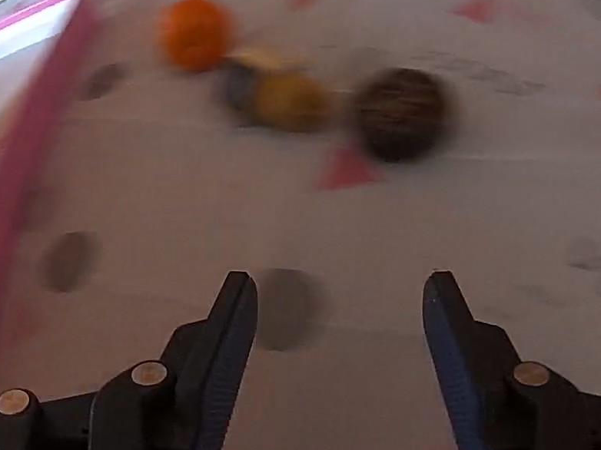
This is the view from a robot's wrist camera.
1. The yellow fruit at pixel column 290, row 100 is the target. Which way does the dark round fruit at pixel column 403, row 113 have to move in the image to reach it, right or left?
left
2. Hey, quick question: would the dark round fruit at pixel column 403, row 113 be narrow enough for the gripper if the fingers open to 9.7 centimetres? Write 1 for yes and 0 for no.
1
